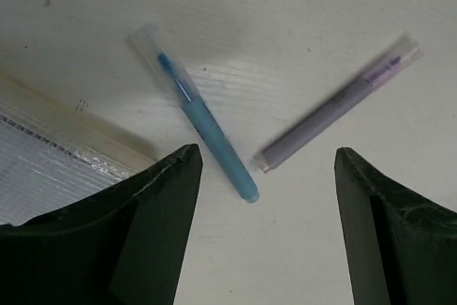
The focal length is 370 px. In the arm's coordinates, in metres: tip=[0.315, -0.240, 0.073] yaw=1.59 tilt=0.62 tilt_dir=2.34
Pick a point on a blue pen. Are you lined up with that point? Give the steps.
Blue pen: pixel (198, 119)
Spot straight below the gripper: (221, 101)
Offset right in the image: about -0.015 m
Offset up in the image: about -0.004 m
Image right, in the arm's axes = (cos(yaw), sin(yaw)) = (cos(1.59), sin(1.59)) = (-0.019, 1.000)
Image up, in the arm's axes = (-sin(yaw), cos(yaw)) = (-1.000, -0.019)
Move = offset right * image right + offset up * image up = -0.015 * (-0.019, 1.000) + (-0.004) * (-1.000, -0.019) = (0.004, -0.015) m
New position = tip + move = (0.315, -0.240) + (0.004, -0.015) = (0.319, -0.255) m
Distance to move = sqrt(0.004^2 + (-0.015)^2) = 0.016 m
Lined up (within 0.02 m)? 0.016 < 0.02, so yes
